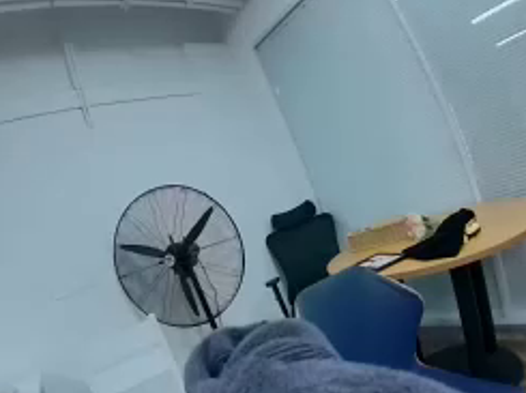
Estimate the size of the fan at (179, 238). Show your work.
True span ≈ 74.1 cm
Edge pixels: (179, 185), (179, 325)
Span in pixels = 325 − 185 = 140 px
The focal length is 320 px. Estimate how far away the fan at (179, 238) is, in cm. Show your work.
Distance = focal length × true span / span in pixels = 320 × 74.1 / 140 = 169.4 cm
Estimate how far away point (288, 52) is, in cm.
210.8
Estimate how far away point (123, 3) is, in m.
1.692
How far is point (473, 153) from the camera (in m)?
1.428
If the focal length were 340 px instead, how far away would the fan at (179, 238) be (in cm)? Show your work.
Distance = focal length × true span / span in pixels = 340 × 74.1 / 140 = 180.0 cm
